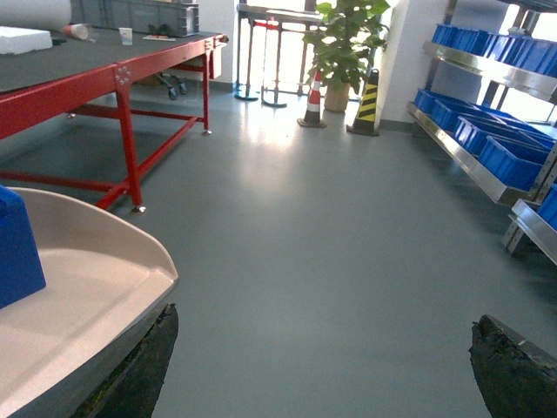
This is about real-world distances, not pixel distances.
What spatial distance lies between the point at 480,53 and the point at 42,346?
300.7 cm

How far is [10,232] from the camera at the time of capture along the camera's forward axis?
0.760 feet

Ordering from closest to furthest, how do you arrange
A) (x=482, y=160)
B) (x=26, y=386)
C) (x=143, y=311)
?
(x=26, y=386), (x=143, y=311), (x=482, y=160)

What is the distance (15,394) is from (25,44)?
6.244 ft

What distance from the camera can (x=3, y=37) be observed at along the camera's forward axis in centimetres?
143.4

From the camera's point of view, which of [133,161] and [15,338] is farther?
[133,161]

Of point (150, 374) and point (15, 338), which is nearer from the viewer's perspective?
point (150, 374)

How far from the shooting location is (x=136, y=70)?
1.734 metres

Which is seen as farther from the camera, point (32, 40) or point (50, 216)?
point (32, 40)

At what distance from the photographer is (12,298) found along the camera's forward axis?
0.249 metres

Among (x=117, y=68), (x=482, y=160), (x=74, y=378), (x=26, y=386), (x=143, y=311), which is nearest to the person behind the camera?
(x=74, y=378)

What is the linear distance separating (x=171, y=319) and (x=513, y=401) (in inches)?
3.48

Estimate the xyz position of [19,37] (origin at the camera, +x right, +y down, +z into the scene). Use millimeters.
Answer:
(-1165, -786, 1504)

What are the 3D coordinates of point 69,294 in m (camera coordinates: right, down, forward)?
(-0.168, 0.060, 0.267)

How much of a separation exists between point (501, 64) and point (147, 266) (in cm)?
242.7

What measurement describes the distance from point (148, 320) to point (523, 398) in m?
0.091

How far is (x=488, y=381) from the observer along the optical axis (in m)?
0.097

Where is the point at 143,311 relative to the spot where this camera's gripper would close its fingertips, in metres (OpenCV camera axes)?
(-0.115, 0.047, 0.156)

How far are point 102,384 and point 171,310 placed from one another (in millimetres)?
29

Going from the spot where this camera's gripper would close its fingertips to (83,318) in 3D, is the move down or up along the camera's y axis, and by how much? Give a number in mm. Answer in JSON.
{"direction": "down", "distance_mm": 51}

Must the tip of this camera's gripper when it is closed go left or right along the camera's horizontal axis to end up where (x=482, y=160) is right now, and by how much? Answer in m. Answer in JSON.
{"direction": "right", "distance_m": 1.285}

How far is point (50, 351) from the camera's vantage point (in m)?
0.223

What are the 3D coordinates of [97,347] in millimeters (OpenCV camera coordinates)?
(-123, 85, 226)

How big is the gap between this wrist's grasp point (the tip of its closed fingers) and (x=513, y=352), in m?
0.050

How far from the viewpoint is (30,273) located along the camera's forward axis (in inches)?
10.03

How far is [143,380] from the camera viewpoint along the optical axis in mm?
80

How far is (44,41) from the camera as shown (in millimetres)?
1668
